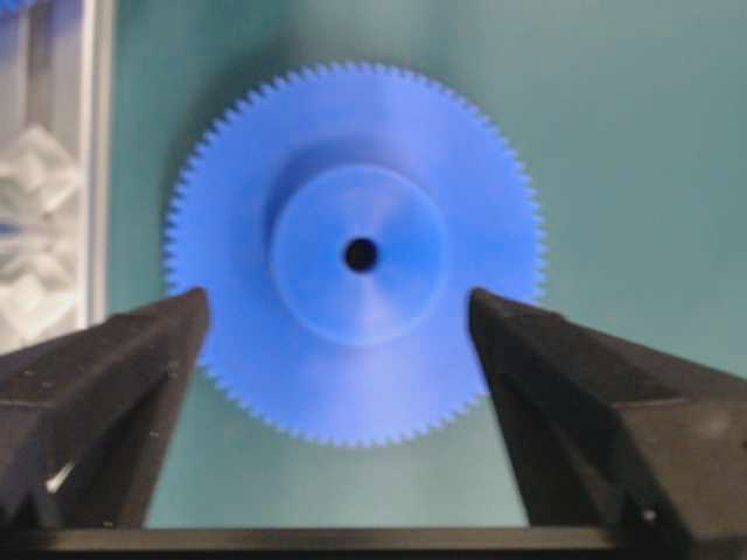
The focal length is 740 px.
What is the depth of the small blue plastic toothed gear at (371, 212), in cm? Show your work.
Real span ≈ 11.7 cm
Edges: (259, 416), (441, 87)
Span in pixels = √((441 − 259)² + (416 − 87)²) = 376 px
Depth = focal length × real span ÷ span in pixels = 740 × 11.7 ÷ 376 = 23.0 cm
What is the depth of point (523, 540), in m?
0.079
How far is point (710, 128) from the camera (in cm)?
26.9
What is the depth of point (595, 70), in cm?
26.6
